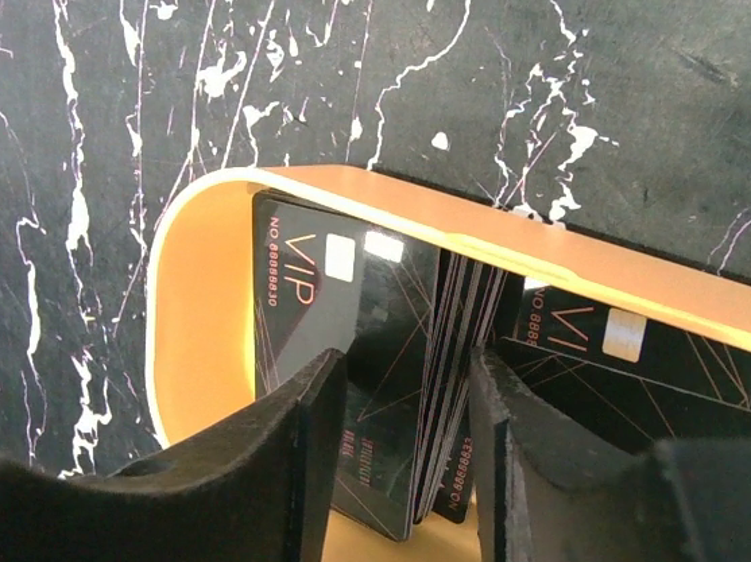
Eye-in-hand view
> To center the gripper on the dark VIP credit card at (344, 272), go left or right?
left
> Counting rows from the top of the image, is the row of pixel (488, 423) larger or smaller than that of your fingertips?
larger
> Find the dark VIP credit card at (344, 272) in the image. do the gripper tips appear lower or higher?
lower
